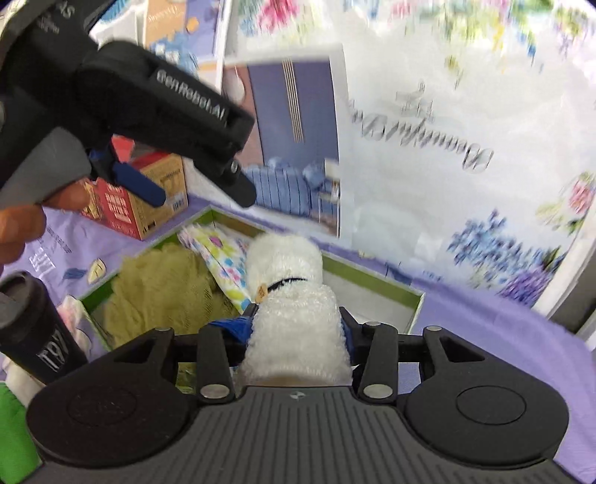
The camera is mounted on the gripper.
Q1. Compare the depth of point (269,68) and point (243,264). Which is farther?
A1. point (269,68)

Q2. Compare the depth of point (277,152) and point (293,48). Which is farther?
A2. point (277,152)

Q3. Compare the depth of point (184,251) and point (383,115). Which is farther?
A3. point (383,115)

Q4. Let me check the distance from point (165,138) to point (184,251). A rough figure will do.
A4. 0.12 m

Q5. Estimate the distance from the camera to point (165,138). A rough figure will do.
A5. 0.11 m

Q6. How far does point (277,152) sit from point (243,264)? A rough figure will do.
A6. 0.17 m

